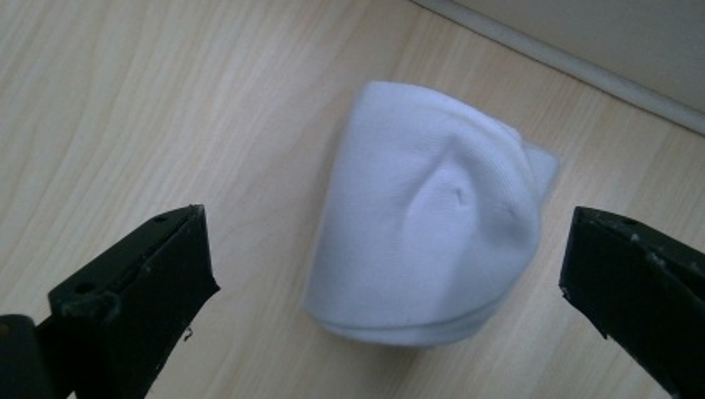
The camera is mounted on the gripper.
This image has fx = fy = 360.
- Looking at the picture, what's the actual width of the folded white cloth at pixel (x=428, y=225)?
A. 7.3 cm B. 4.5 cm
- A
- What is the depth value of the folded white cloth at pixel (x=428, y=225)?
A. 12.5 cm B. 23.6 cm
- A
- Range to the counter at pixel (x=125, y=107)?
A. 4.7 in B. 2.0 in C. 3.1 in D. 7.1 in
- D
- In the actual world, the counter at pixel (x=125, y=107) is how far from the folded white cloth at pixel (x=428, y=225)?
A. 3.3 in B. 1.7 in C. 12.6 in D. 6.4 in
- D
